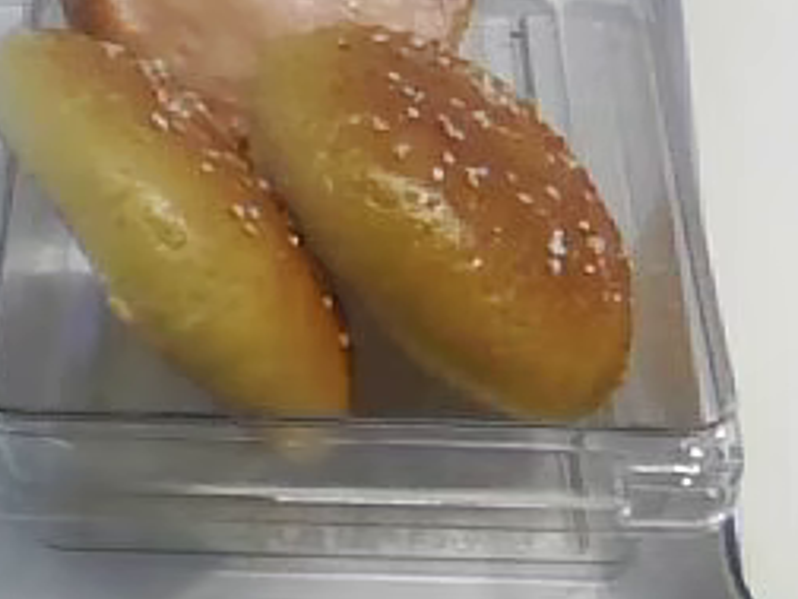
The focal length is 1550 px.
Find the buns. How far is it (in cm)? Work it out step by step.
Location: (444, 213)
Edge pixels: (283, 34), (617, 386)
Size in the image = sqrt((617 - 283)^2 + (386 - 34)^2) = 485 px
Actual size ≈ 9.4 cm
Distance = focal length * actual size / size in the image = 1550 * 9.4 / 485 = 30.0 cm
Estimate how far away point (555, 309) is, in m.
0.284
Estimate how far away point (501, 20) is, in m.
0.446
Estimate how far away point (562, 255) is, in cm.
28.9
